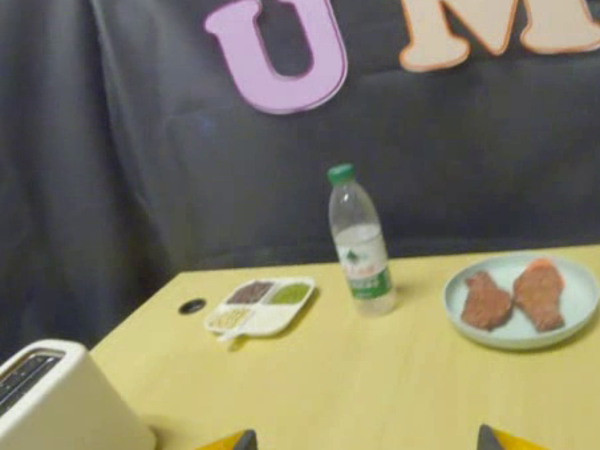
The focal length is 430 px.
Operator: What is the depth separation between the yellow table located at (441, 402) and the pale blue plate located at (580, 303), the farther of the two?
Robot: by 6.4 cm
Operator: Does the small divided dish located at (260, 307) or the cream toaster located at (43, 429) sit farther from the camera?
Robot: Farther: the small divided dish
Operator: What is the depth value of the point at (554, 246)?
Robot: Maybe 68.6 cm.
Operator: Distance of the point at (112, 169) from the lens?
Robot: The depth is 94.5 cm.
Operator: The pale blue plate located at (580, 303) is how far from the cream toaster located at (43, 429)?
Robot: The distance is about 59.8 cm.
